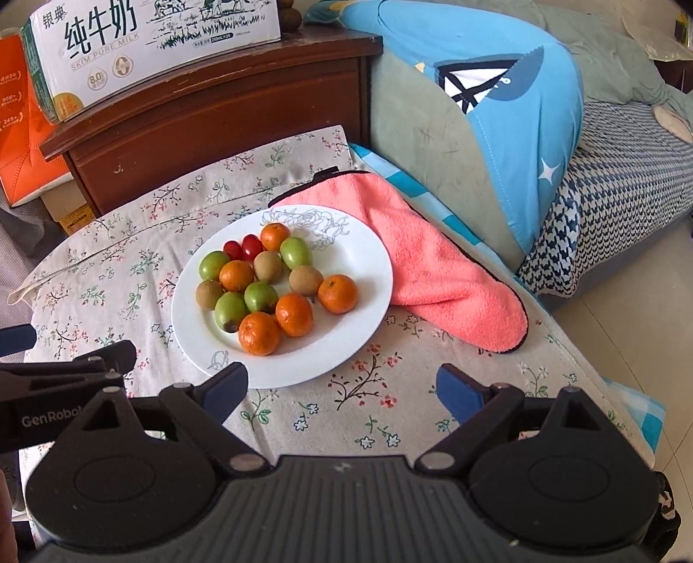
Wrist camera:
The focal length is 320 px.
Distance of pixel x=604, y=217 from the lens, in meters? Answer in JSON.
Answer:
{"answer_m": 0.378}
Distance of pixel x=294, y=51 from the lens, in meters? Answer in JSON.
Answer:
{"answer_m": 0.334}
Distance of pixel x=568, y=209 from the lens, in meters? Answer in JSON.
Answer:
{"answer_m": 0.301}
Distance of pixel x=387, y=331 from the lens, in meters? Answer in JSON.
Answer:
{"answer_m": 0.262}
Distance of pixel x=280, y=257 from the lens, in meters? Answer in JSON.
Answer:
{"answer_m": 0.288}
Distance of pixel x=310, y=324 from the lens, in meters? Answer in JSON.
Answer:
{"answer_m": 0.240}
